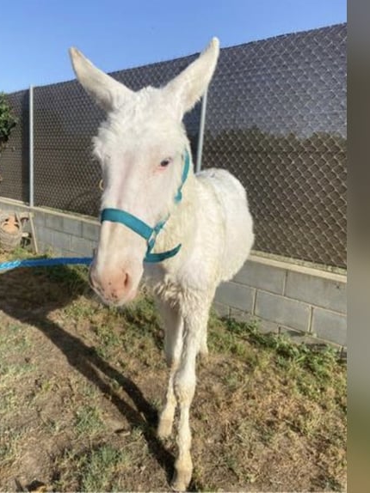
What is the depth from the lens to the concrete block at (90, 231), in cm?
562.1
